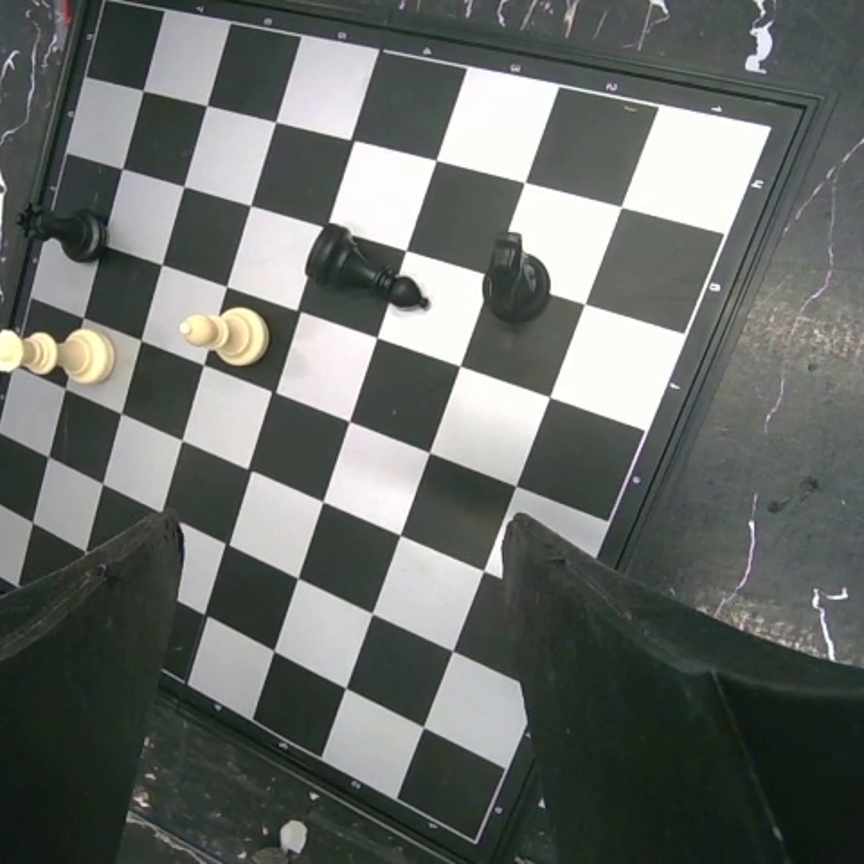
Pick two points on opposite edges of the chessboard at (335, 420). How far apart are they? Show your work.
Actual size: about 30.3 cm
Endpoints: (239, 730), (455, 37)
Apparent size = sqrt((455 - 239)^2 + (730 - 37)^2) = 726 px
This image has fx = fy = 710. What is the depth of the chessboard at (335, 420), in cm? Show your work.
Distance = focal length * actual size / apparent size = 710 * 30.3 / 726 = 29.6 cm
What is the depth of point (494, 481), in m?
0.270
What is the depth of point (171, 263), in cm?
31.6
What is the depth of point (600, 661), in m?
0.091
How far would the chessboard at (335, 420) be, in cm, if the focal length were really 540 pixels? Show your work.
Distance = focal length * actual size / apparent size = 540 * 30.3 / 726 = 22.5 cm
